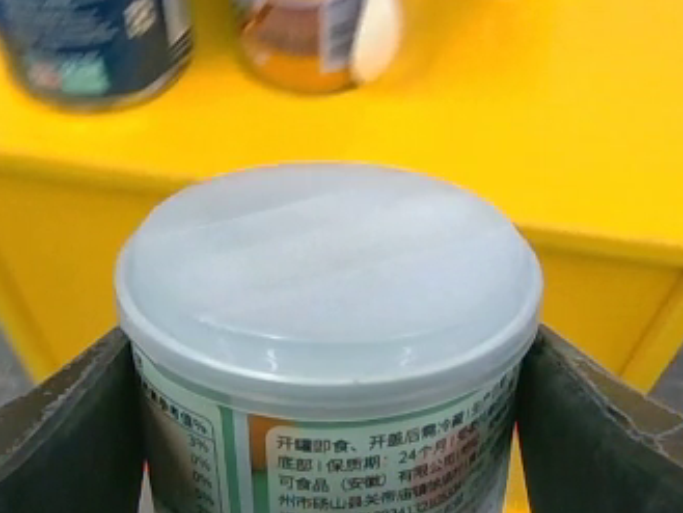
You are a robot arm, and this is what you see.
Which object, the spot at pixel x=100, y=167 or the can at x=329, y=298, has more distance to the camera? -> the spot at pixel x=100, y=167
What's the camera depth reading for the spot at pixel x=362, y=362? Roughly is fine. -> 105mm
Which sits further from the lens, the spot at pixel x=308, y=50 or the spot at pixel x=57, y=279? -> the spot at pixel x=57, y=279
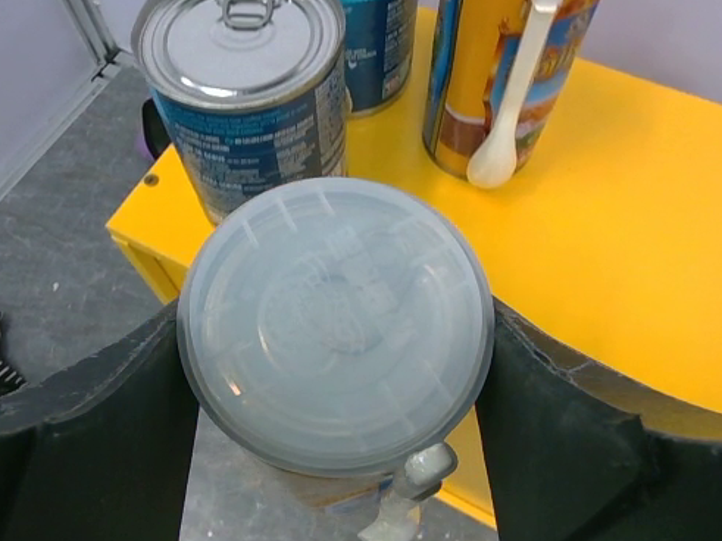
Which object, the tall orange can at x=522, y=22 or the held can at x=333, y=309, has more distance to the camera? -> the tall orange can
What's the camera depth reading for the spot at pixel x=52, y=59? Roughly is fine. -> 796mm
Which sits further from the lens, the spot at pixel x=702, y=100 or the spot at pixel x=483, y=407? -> the spot at pixel x=702, y=100
